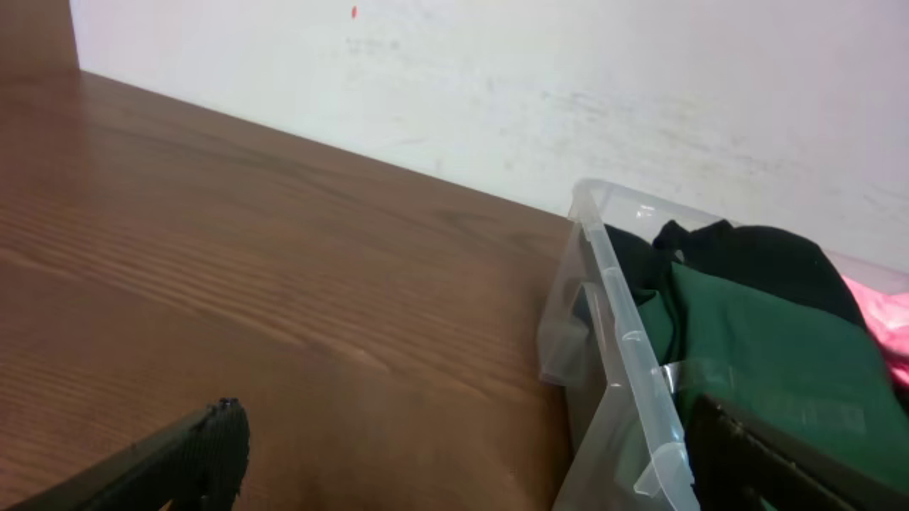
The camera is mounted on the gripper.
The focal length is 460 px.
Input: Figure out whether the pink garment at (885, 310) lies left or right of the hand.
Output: right
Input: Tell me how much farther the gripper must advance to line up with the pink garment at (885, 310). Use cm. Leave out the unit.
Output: 22.5
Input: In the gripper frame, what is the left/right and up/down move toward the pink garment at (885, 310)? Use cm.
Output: right: 32.6, down: 11.8
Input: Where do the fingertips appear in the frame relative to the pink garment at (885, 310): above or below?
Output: below
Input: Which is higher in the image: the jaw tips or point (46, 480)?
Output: the jaw tips
